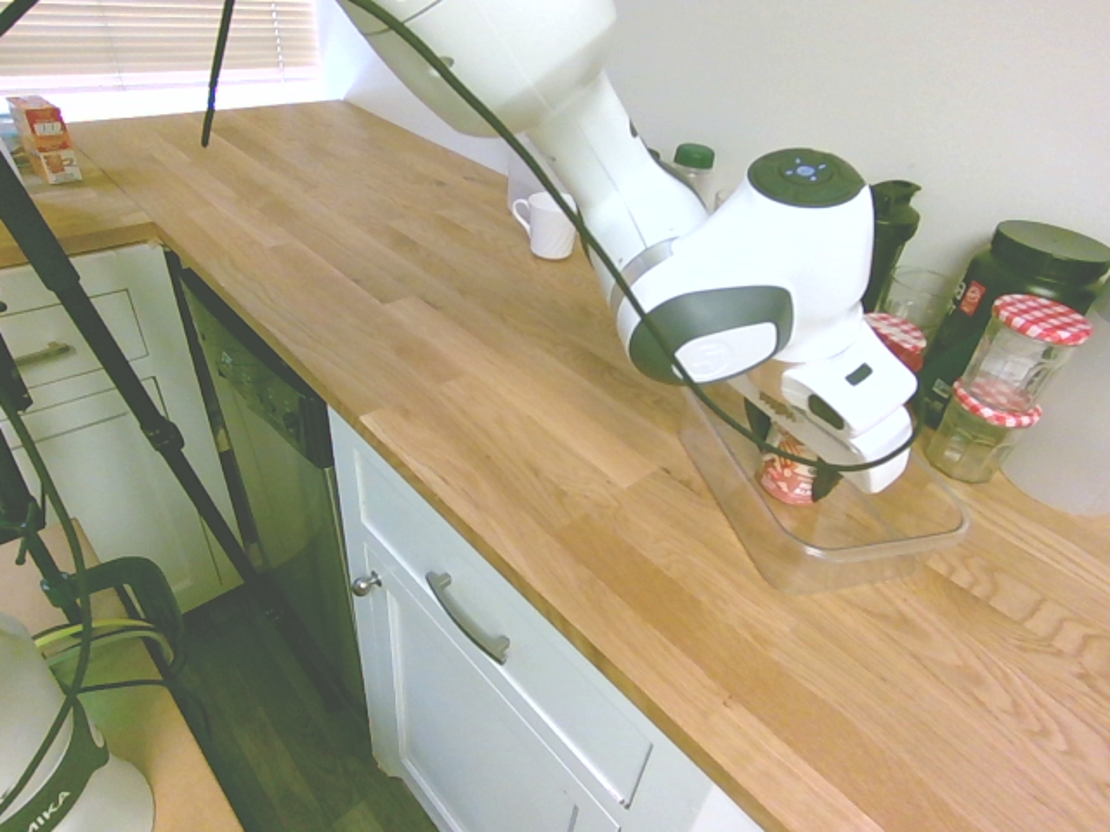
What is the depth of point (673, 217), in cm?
46.4
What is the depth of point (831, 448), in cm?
54.6
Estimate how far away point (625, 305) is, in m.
0.450
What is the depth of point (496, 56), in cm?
27.3
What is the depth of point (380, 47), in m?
0.289
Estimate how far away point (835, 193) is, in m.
0.393
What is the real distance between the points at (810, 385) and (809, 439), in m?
0.095
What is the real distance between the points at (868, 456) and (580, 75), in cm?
34.4
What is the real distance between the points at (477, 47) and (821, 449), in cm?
42.2
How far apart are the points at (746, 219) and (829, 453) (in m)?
0.232
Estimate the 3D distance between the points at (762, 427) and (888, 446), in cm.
16.2
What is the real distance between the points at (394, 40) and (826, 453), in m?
0.441
